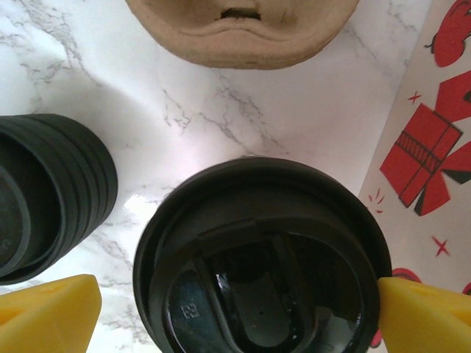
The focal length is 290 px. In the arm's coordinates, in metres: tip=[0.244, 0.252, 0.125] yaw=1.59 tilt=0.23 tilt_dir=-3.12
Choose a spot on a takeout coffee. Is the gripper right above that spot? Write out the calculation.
Takeout coffee: pixel (257, 243)
Spot straight below the gripper: (237, 290)
Offset right in the picture ~ 0.005 m
Offset up in the picture ~ 0.022 m
Picture right, in the arm's axes = (cos(yaw), sin(yaw)) = (cos(1.59), sin(1.59)) = (-0.019, 1.000)
Picture up, in the arm's axes = (-sin(yaw), cos(yaw)) = (-1.000, -0.019)
Move = offset right * picture right + offset up * picture up = 0.005 * (-0.019, 1.000) + 0.022 * (-1.000, -0.019) = (-0.022, 0.005) m
New position = tip + move = (0.244, 0.252) + (-0.022, 0.005) = (0.222, 0.257) m
Length of the move = sqrt((-0.022)**2 + 0.005**2) = 0.023 m
Lined up (within 0.02 m)? 0.023 >= 0.02, so no
